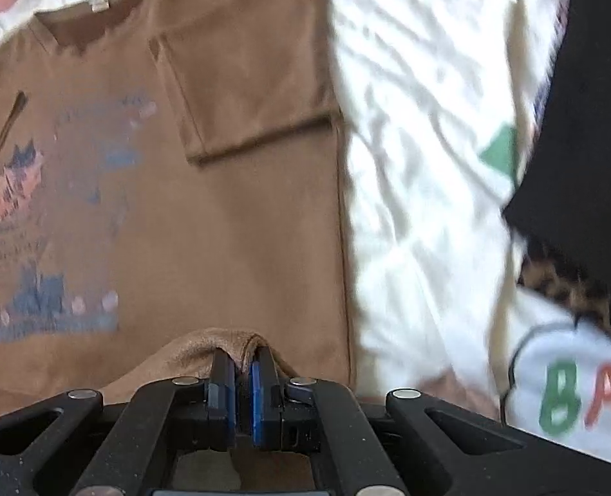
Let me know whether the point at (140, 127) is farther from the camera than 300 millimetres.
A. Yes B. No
A.
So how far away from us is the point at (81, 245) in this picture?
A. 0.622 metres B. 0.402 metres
B.
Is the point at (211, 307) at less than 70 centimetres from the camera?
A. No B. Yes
B.
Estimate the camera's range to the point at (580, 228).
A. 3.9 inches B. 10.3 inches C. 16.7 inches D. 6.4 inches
B.
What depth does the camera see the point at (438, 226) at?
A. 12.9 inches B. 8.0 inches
A.
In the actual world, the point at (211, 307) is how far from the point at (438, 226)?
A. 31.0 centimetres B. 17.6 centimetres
B.
